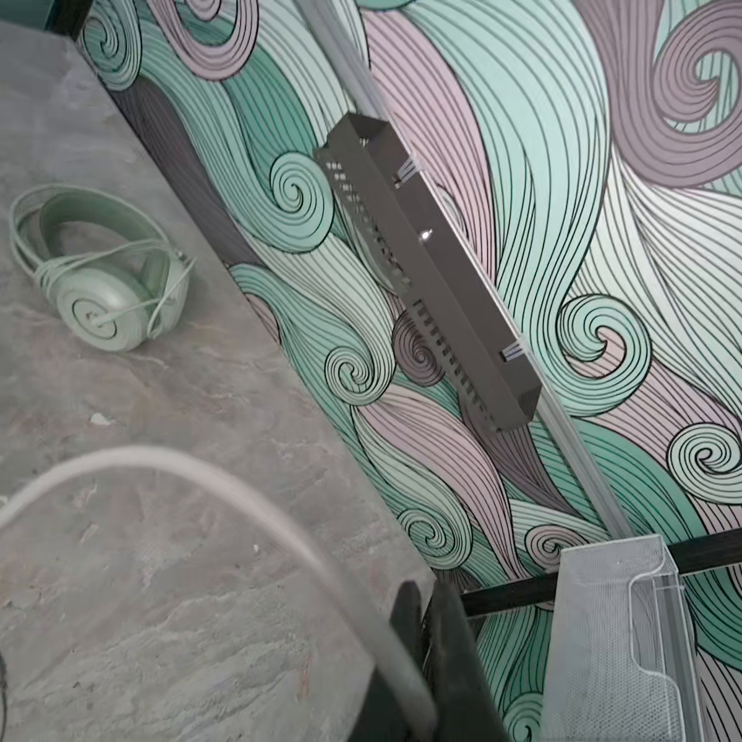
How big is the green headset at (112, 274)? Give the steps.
Real span ≈ 25.5 cm
Opposite edges: (27, 191), (169, 330)
Span in the image = √((169 - 27)² + (330 - 191)²) = 199 px
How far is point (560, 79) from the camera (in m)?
0.51
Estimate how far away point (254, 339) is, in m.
0.74
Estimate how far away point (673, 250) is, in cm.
52.7
